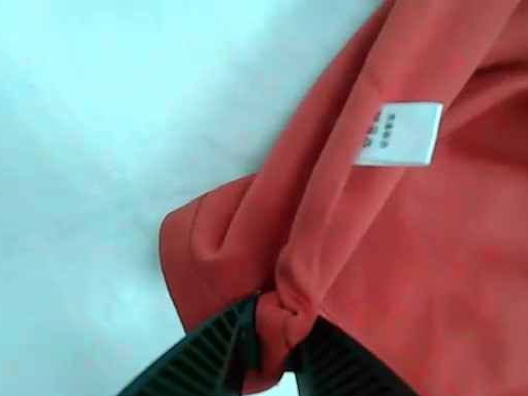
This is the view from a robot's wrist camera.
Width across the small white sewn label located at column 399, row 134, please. Approximately 1.9 centimetres
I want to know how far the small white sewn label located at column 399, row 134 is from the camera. Approximately 12.6 centimetres
